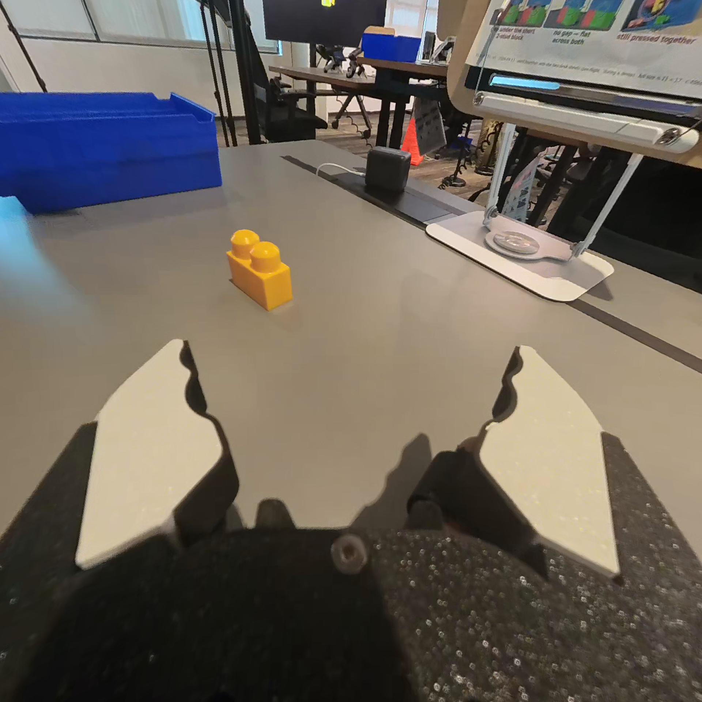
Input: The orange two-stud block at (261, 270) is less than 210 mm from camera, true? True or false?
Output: false
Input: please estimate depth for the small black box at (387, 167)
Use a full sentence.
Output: The distance from the camera to the small black box at (387, 167) is 53 cm.
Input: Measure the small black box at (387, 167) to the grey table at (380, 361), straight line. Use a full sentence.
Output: The distance separating the small black box at (387, 167) and the grey table at (380, 361) is roughly 44 cm.
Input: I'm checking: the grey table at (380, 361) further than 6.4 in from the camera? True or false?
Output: true
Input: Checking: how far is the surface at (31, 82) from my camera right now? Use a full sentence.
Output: The surface at (31, 82) sits 309 cm from the camera.
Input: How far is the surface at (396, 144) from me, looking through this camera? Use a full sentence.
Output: The surface at (396, 144) is at a depth of 230 cm.
